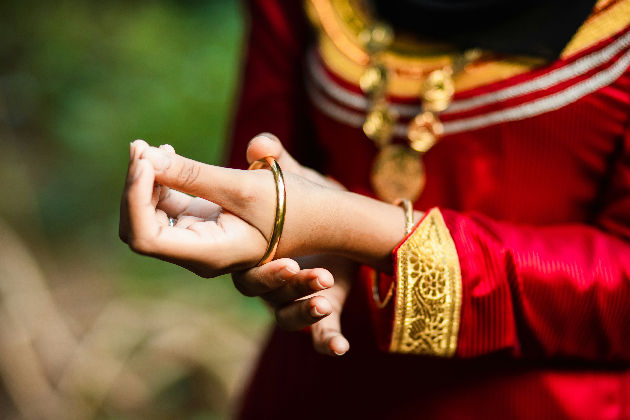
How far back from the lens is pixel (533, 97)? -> 405 mm
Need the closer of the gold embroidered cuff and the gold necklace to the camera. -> the gold embroidered cuff
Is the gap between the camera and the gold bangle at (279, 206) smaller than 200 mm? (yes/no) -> no
